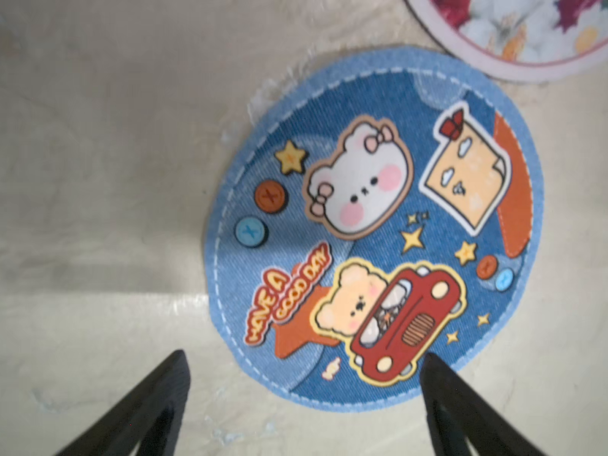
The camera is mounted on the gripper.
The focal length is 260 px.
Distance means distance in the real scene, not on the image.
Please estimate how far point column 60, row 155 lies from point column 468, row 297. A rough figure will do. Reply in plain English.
Going straight from point column 60, row 155 to point column 468, row 297 covers 20 centimetres.

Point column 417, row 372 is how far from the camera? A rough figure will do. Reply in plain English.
The photo places point column 417, row 372 at a depth of 16 centimetres.

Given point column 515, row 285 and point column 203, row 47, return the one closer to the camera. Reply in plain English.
Between point column 515, row 285 and point column 203, row 47, the one that comes first in depth is point column 203, row 47.

